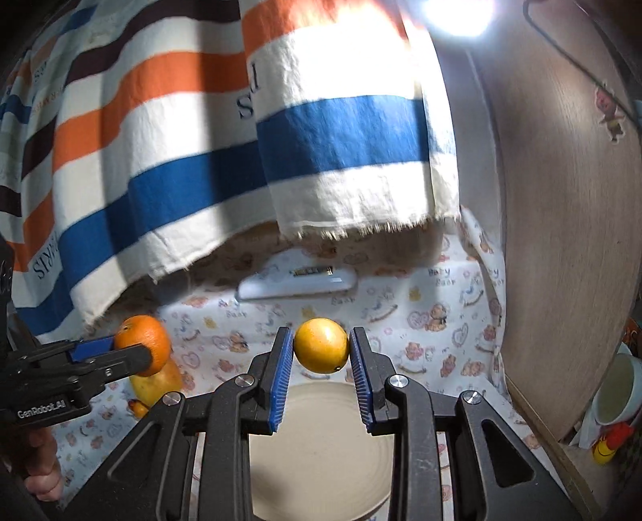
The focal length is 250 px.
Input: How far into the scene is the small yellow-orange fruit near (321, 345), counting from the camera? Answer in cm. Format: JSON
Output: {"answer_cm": 11.1}
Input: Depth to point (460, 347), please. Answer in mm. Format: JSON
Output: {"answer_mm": 283}
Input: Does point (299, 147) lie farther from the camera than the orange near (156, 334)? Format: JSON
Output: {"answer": true}
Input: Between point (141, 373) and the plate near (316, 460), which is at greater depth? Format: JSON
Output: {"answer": "plate near (316, 460)"}
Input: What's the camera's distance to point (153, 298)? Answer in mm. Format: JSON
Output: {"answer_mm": 305}
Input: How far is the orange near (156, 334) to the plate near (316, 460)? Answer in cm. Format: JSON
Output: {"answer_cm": 19.6}
